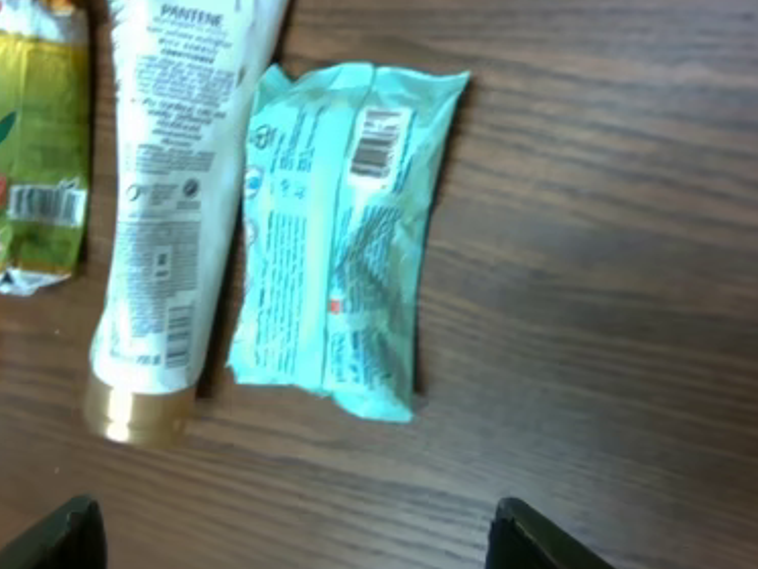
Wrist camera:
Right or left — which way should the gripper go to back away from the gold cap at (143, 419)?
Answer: Right.
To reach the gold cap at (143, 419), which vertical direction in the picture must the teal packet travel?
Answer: Down.
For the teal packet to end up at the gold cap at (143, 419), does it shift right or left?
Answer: Left.
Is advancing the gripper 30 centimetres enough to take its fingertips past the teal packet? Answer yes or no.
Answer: Yes.
